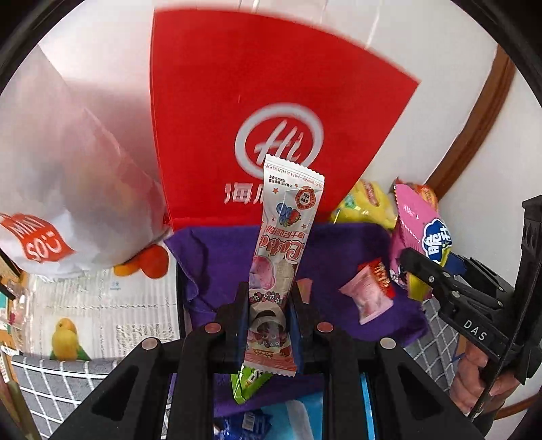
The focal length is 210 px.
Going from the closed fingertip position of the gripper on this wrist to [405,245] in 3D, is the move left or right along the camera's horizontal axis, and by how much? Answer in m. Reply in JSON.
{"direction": "right", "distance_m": 0.118}

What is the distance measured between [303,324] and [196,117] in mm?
157

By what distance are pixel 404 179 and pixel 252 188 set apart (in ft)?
1.53

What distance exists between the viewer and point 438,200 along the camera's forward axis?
0.50 metres

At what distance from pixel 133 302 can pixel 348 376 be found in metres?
0.25

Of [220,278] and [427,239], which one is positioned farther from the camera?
[220,278]

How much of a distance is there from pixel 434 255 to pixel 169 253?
0.984 ft

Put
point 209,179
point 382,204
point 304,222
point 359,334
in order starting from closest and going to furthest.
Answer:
point 304,222
point 209,179
point 359,334
point 382,204

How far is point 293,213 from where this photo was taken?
0.322 feet

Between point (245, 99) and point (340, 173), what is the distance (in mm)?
138

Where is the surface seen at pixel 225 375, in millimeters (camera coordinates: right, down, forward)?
(-44, 149, 181)

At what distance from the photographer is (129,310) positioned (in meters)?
0.20

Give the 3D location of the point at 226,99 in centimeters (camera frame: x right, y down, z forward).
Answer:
(-3.1, -10.2, 13.0)

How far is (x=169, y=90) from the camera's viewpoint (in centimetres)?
10.9

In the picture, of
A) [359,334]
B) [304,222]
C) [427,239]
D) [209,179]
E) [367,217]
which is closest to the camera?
[304,222]

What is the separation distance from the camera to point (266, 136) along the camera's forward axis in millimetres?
168

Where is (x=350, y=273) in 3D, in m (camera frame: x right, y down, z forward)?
(0.127, 0.058, 0.295)

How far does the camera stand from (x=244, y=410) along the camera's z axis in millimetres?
141

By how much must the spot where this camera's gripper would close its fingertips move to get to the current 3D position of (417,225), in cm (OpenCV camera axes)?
(12.6, -4.2, 1.1)

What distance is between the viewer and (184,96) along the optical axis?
0.388 feet

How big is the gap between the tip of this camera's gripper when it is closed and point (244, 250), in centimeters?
14.9

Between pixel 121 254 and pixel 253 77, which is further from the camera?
pixel 121 254

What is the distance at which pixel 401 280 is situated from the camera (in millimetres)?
163

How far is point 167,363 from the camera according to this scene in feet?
0.20

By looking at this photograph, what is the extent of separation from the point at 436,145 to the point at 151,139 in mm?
635

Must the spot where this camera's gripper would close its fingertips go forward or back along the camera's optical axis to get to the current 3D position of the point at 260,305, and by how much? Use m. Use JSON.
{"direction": "back", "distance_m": 0.030}

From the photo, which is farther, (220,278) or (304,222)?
(220,278)
